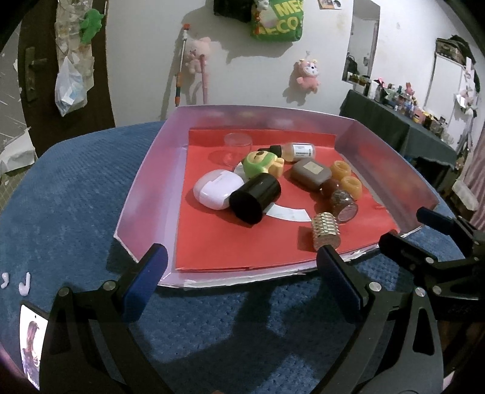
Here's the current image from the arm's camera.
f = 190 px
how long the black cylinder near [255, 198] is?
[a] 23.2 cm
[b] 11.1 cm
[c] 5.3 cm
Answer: [c] 5.3 cm
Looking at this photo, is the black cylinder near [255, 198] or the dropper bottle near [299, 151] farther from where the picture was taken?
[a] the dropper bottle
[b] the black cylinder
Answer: [a] the dropper bottle
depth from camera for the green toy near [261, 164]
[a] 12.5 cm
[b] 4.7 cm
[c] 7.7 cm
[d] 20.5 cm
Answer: [d] 20.5 cm
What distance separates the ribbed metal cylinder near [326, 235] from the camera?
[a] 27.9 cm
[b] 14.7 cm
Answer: [b] 14.7 cm
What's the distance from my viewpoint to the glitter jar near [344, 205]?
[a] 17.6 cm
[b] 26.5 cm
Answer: [a] 17.6 cm
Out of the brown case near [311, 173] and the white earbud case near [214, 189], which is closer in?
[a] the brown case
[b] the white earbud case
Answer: [b] the white earbud case
